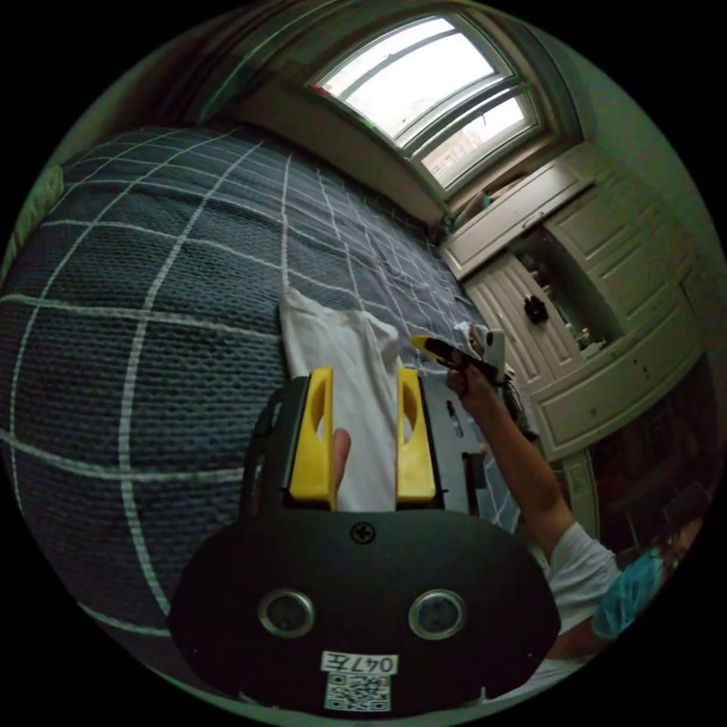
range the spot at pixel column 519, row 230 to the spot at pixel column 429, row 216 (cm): 79.6
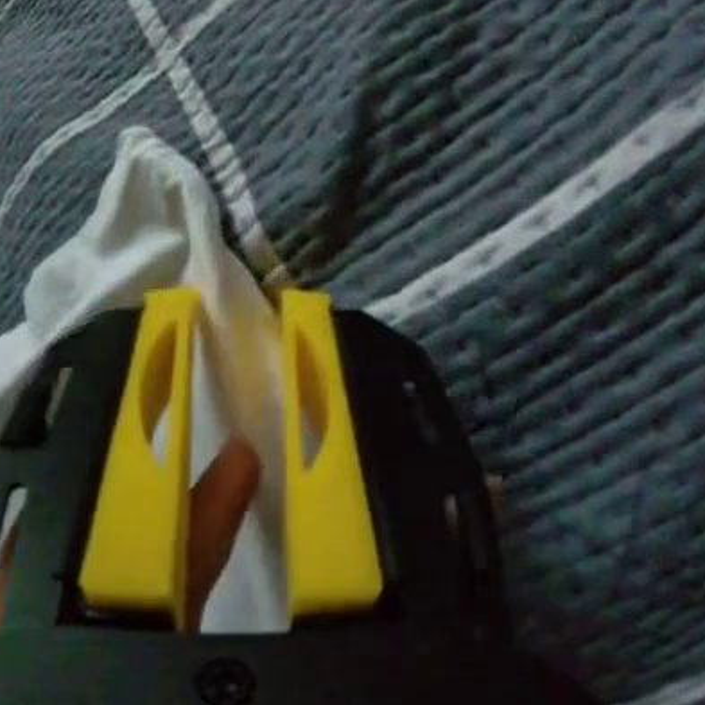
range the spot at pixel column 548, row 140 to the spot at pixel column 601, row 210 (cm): 2.7
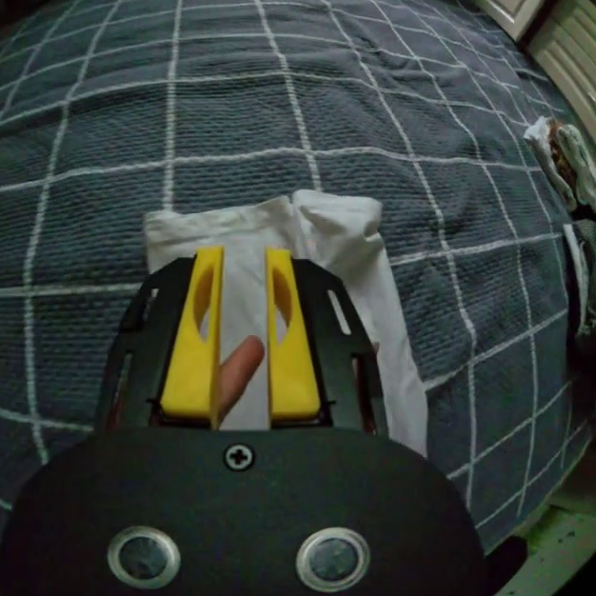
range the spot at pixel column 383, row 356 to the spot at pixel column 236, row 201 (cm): 23.9
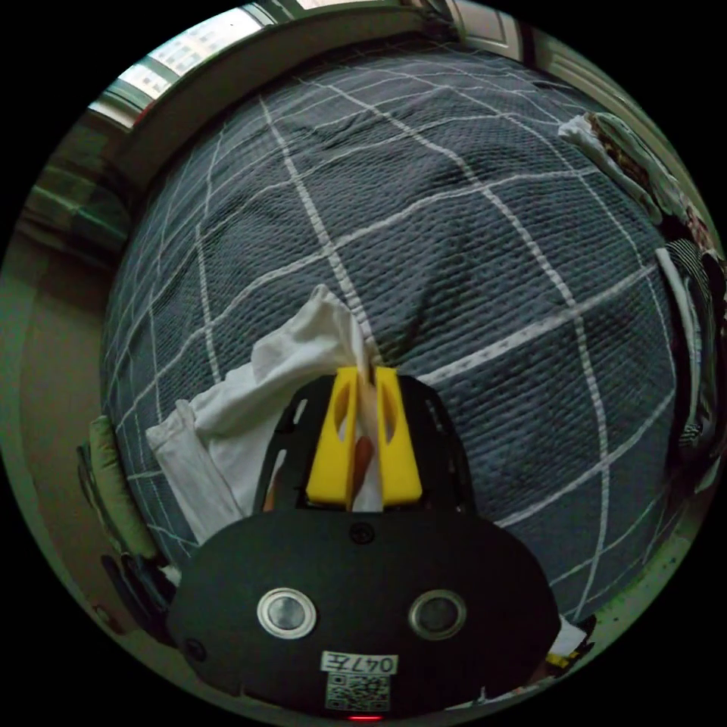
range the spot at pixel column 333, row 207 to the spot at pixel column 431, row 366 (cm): 21.2
